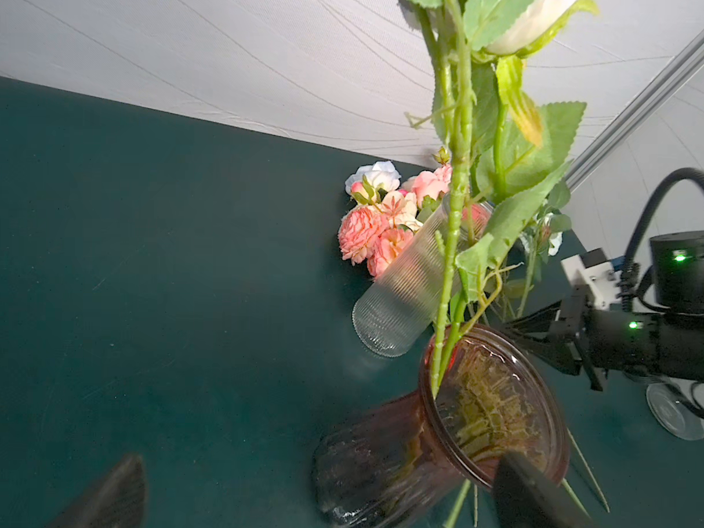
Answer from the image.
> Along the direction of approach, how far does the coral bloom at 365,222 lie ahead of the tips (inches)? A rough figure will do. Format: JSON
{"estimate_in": 16}
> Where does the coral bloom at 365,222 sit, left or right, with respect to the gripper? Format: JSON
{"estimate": "right"}
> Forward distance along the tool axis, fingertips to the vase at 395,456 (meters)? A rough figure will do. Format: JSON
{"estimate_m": 0.12}
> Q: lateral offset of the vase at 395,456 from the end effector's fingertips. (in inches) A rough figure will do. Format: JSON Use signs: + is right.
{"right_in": 2}
